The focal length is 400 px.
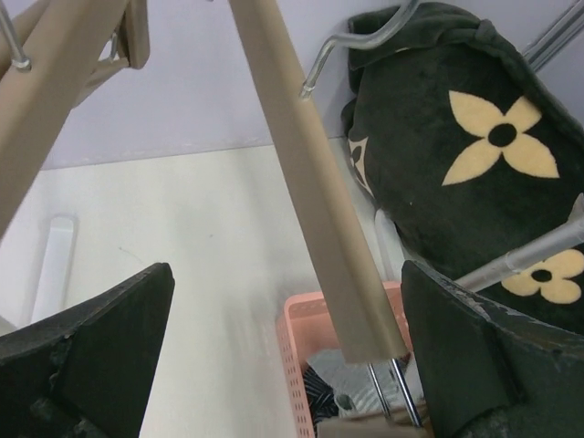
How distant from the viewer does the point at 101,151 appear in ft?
1.948

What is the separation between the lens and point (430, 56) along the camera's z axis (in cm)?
51.9

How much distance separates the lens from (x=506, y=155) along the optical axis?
50.6 centimetres

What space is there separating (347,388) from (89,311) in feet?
1.493

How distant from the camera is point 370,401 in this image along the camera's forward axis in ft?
1.563

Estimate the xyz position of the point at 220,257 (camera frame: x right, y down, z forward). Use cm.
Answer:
(-10.9, 5.9, 60.1)

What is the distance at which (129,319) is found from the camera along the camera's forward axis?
10.9cm

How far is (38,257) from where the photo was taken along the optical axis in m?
0.522

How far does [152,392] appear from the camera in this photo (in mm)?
494

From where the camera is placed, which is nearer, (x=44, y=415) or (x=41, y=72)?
(x=44, y=415)

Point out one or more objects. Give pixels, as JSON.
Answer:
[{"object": "wooden hanger", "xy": [309, 201]}]

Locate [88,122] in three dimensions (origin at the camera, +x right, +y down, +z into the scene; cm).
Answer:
(-27.7, -13.1, 53.3)

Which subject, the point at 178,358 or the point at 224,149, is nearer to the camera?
the point at 178,358

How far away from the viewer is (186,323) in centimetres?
54.3

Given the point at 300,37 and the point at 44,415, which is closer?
the point at 44,415

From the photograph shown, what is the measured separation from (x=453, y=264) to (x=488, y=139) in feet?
0.672

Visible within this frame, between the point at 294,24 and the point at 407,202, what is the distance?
0.303 metres

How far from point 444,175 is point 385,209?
0.137 metres
